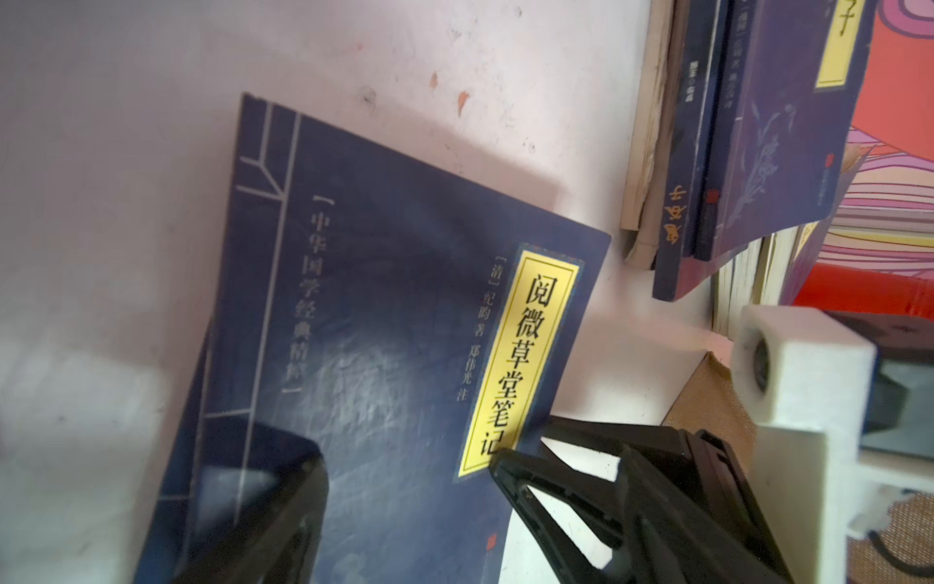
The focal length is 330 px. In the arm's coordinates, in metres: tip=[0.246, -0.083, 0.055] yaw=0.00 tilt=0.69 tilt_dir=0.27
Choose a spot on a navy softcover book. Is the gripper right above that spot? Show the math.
Navy softcover book: pixel (404, 290)
Going straight down, the gripper lands at: (418, 417)
Error right in the picture ~ -0.004 m
Error up in the picture ~ 0.046 m
Picture right, in the arm's axes = (cos(yaw), sin(yaw)) = (cos(0.00), sin(0.00)) = (1.000, 0.000)
Picture up, in the arm's axes = (-sin(yaw), cos(yaw)) = (0.000, 1.000)
Move = error right * picture right + error up * picture up = -0.004 * (1.000, 0.000) + 0.046 * (0.000, 1.000) = (-0.004, 0.046) m
Goal = tip + move = (0.246, -0.083) + (-0.004, 0.046) = (0.242, -0.037) m
Length of the move = sqrt((-0.004)**2 + 0.046**2) = 0.046 m
Lined up (within 0.02 m)? 0.046 >= 0.02, so no
